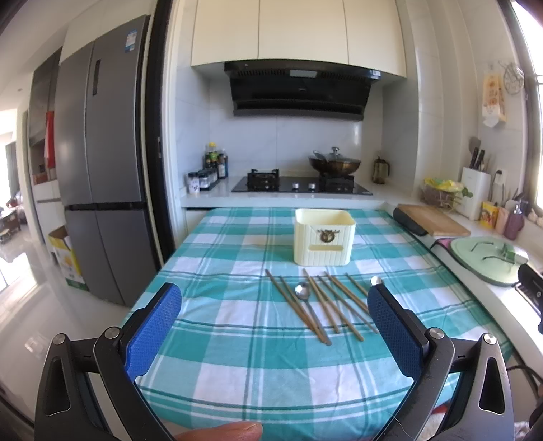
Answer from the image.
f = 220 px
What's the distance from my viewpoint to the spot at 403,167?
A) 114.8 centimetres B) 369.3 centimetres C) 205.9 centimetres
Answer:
A)
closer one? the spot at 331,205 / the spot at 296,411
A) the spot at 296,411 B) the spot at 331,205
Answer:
A)
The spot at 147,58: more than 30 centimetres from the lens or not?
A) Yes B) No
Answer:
A)
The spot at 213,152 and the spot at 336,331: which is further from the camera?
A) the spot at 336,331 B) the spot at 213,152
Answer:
B)
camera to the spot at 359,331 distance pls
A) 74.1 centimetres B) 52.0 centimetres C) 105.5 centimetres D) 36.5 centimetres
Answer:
D)
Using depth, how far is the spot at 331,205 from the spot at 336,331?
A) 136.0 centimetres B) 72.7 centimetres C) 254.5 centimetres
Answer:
B)
